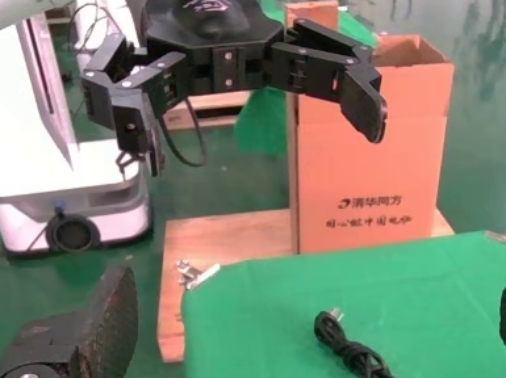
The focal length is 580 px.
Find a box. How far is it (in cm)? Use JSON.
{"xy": [362, 183], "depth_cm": 167.0}
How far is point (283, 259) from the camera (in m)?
1.019
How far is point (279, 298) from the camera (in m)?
0.927
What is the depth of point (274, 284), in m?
0.959
